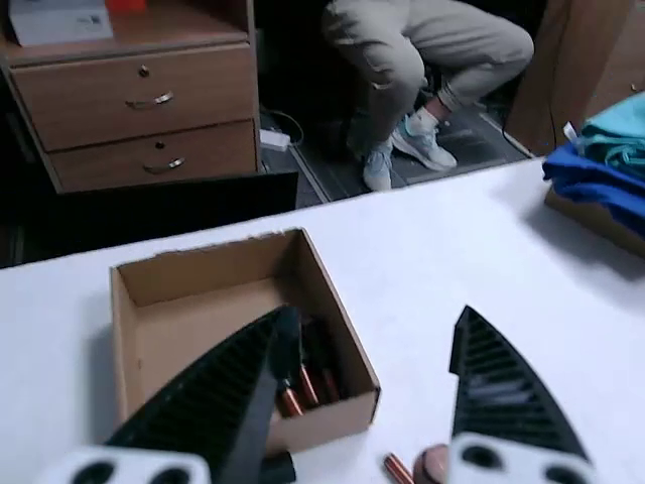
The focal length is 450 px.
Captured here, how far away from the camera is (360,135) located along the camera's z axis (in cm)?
177.3

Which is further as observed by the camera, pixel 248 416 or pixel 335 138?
pixel 335 138

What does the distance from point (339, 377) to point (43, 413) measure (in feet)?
0.674

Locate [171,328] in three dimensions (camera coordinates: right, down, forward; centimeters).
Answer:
(-12.1, 6.9, 36.4)

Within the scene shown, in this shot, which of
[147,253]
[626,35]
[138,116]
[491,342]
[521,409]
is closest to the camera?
[521,409]

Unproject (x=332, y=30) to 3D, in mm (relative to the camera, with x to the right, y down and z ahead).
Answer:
(30, -697, 1507)

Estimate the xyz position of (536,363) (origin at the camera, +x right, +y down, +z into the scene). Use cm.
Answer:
(16.9, 9.6, 36.2)

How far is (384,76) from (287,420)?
1193 mm

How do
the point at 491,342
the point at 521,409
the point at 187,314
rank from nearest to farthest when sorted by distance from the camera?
the point at 521,409 < the point at 491,342 < the point at 187,314

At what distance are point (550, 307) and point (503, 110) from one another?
6.650ft

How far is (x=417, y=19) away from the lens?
149.6 centimetres

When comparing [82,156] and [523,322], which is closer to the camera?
[523,322]

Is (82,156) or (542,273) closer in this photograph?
(542,273)

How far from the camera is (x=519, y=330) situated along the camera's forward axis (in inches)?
15.15

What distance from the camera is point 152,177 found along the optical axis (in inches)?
47.95

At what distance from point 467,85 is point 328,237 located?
140.6 cm

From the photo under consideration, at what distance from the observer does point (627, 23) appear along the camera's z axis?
145.9cm

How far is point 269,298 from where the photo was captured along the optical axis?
0.390 m

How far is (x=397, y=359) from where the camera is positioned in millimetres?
358

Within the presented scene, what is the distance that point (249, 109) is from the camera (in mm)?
1176

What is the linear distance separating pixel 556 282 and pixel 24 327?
459mm

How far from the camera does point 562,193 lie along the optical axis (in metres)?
0.450

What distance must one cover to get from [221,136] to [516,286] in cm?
96.4
